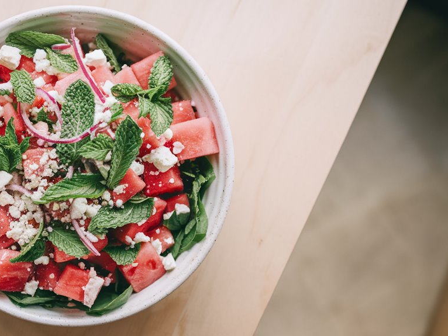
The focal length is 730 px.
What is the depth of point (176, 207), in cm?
54.2
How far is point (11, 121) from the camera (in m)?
0.511
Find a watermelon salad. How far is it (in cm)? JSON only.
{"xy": [73, 172], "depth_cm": 51.8}
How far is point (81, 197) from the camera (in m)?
0.506
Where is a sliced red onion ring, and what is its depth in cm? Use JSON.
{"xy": [51, 138], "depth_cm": 51.8}
